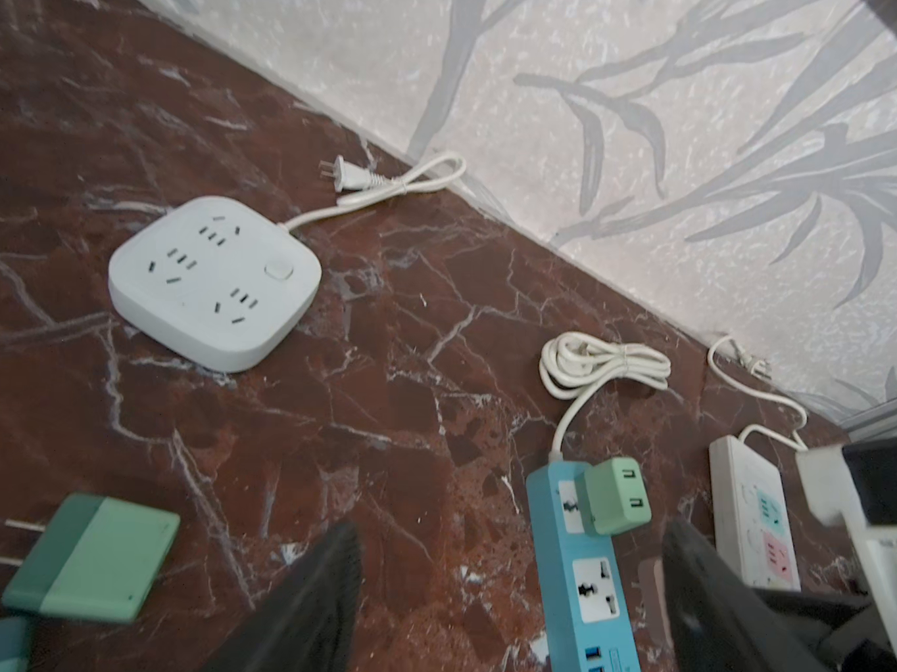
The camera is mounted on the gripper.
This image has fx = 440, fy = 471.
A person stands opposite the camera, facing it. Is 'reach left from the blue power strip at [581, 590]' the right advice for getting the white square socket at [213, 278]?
No.
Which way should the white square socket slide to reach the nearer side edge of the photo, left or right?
Left.
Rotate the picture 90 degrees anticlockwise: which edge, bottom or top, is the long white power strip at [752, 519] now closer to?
Top.
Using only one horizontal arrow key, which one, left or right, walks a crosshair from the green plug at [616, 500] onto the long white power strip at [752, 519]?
Right.
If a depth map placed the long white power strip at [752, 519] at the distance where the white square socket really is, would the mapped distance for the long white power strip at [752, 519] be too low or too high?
Too low.
